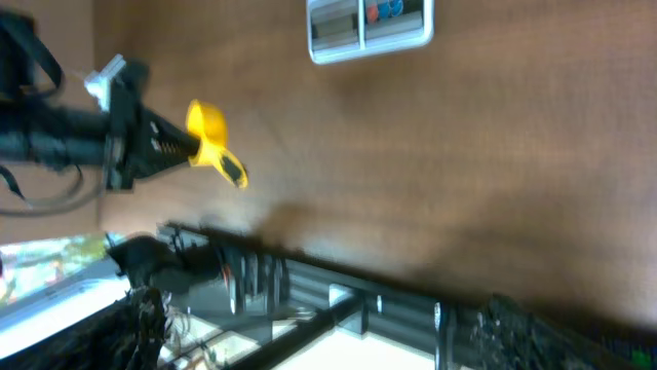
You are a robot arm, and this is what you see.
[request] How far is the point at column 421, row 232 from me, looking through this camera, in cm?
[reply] 35.7
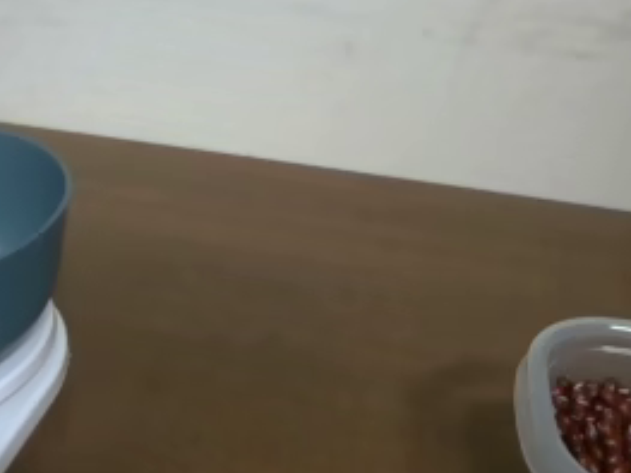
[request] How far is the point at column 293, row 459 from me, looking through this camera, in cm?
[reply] 34.6
